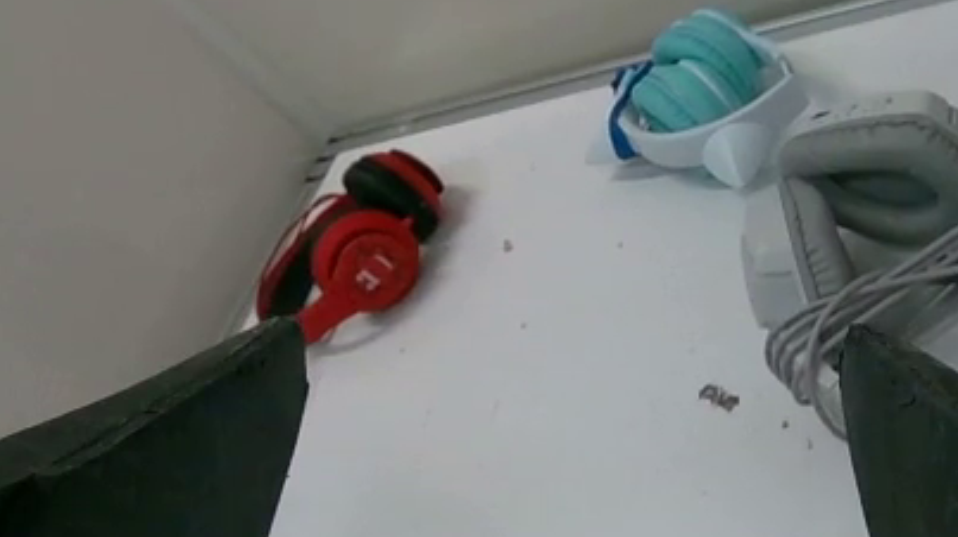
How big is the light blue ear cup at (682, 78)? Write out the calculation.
Physical size ≈ 8.8 cm
Edge pixels: (636, 103), (747, 44)
Size in the image = sqrt((747 - 636)^2 + (103 - 44)^2) = 126 px
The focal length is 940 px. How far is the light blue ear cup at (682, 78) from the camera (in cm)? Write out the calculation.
Distance = focal length * physical size / size in the image = 940 * 8.8 / 126 = 65.7 cm
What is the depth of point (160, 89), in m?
0.970
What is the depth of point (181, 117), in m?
0.985
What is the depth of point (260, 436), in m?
0.130
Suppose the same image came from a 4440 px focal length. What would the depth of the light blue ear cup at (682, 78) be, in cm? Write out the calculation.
Distance = focal length * physical size / size in the image = 4440 * 8.8 / 126 = 310.1 cm
